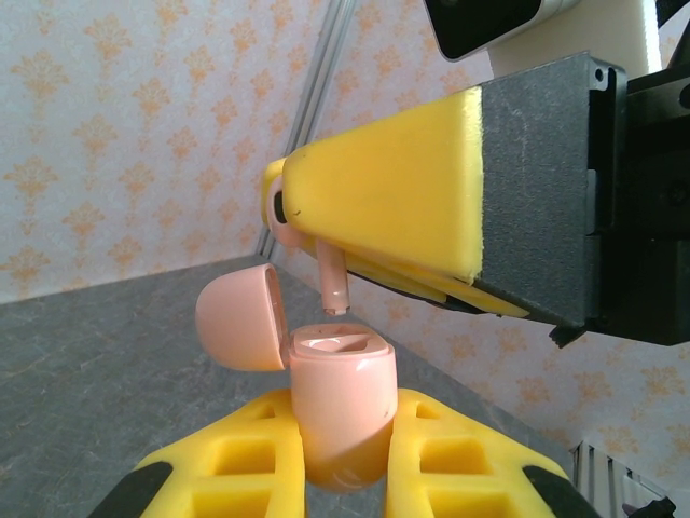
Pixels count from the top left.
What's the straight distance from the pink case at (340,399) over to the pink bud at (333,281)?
30mm

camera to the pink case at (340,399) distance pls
70mm

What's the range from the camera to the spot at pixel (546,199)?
84mm

